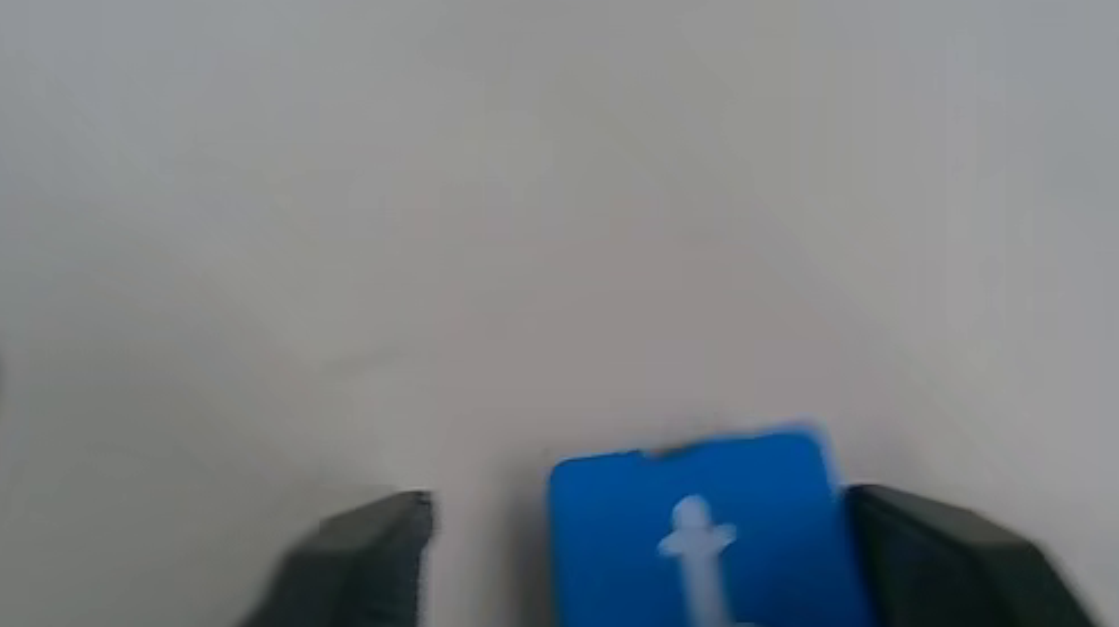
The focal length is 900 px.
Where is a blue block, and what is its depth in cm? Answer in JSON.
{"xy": [707, 578], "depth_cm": 9.8}
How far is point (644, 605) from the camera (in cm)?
9.7
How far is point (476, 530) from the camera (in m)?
0.119
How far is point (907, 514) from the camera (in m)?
0.090
